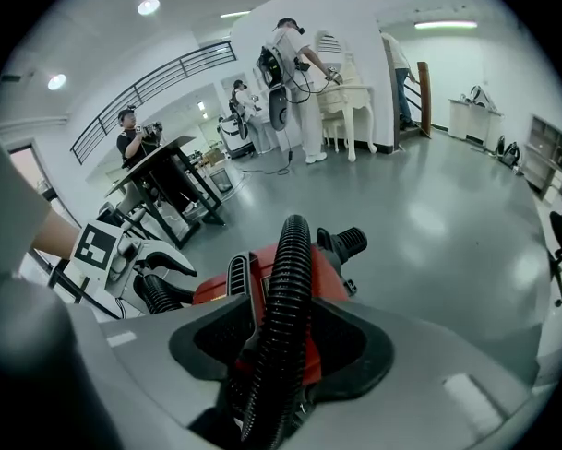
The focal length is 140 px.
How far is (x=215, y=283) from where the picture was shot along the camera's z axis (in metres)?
0.22

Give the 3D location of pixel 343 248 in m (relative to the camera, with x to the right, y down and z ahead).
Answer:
(0.112, 0.042, 0.234)

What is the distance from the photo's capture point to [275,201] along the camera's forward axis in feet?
3.99

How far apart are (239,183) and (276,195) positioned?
0.85m

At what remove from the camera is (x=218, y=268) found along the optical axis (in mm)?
838

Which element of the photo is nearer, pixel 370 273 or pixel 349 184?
pixel 370 273

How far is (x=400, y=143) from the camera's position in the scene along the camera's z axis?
134.5 cm

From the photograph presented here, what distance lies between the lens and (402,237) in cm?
59.3

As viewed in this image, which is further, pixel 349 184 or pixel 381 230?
pixel 349 184

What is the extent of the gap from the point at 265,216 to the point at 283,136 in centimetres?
204.3

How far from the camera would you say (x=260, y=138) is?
287.8cm

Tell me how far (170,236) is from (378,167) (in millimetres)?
2044

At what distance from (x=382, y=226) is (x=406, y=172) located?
77.4 cm

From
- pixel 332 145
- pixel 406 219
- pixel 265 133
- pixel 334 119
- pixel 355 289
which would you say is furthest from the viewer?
pixel 265 133

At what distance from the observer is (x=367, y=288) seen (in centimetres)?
49.9

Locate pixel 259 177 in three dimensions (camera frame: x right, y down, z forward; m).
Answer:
(-0.283, -0.636, 1.804)

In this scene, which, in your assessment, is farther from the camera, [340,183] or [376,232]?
[340,183]

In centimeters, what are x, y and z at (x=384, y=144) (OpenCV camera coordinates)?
(119.2, -93.9, 127.0)

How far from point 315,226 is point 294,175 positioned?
2.823ft

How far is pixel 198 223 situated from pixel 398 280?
1.63 m

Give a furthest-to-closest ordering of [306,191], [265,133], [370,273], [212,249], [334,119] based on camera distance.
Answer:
[265,133] → [334,119] → [306,191] → [212,249] → [370,273]

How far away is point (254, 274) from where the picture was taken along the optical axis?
19.8cm

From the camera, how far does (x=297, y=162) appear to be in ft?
5.88
